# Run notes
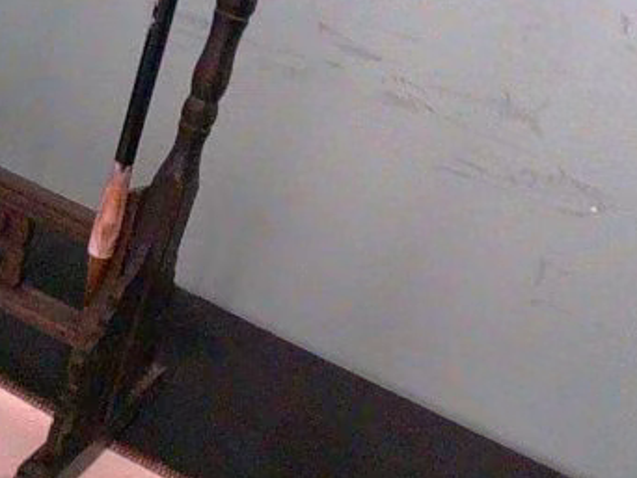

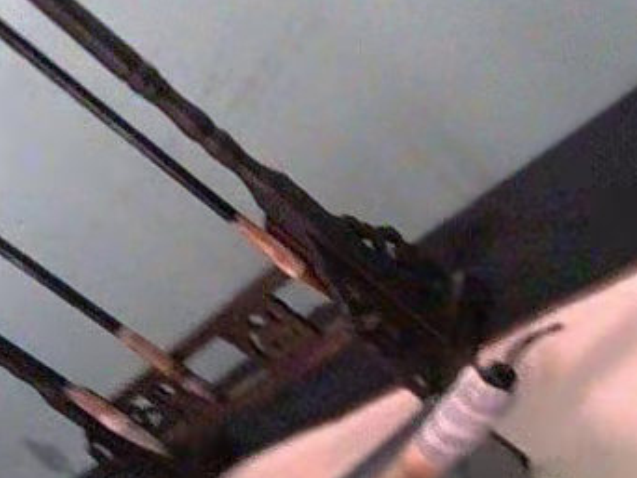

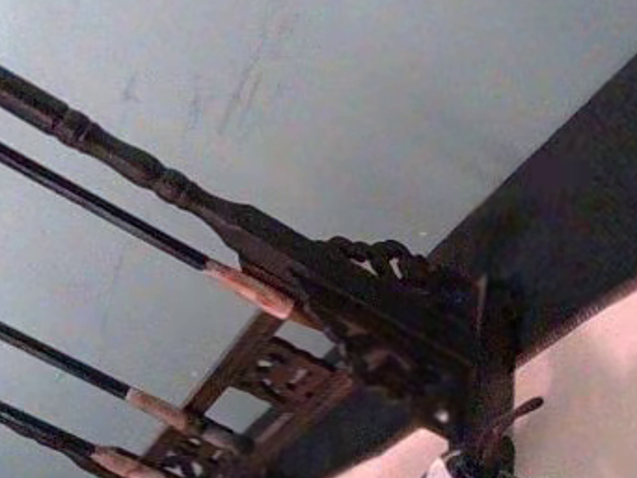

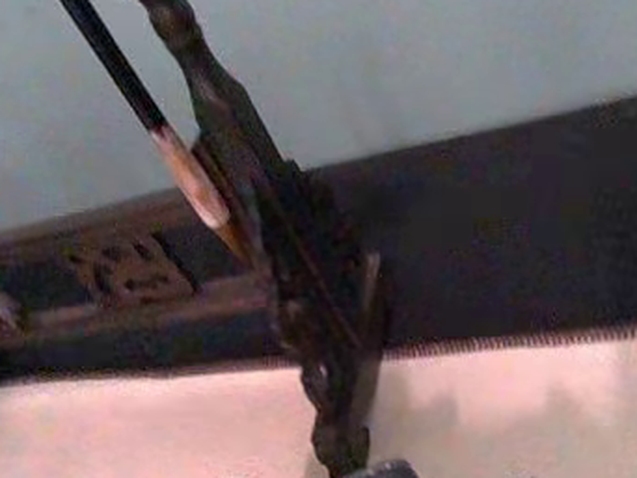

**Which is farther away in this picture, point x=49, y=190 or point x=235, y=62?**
point x=49, y=190

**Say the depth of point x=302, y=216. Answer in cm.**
26.0

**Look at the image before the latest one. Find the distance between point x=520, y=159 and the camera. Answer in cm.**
42.7

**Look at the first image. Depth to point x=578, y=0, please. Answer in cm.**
36.3

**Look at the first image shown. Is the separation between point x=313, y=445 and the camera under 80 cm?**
yes

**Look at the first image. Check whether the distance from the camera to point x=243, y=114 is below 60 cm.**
yes

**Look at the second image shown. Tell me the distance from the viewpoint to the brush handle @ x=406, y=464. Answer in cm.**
20.4

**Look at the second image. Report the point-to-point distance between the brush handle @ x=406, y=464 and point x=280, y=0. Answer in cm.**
32.1

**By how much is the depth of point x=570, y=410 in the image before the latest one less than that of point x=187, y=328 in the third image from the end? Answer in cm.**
41.9

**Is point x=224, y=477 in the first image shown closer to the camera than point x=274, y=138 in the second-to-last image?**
yes

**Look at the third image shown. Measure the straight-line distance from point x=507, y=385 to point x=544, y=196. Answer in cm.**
11.6

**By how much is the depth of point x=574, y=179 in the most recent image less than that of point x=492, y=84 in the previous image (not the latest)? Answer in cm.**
6.0

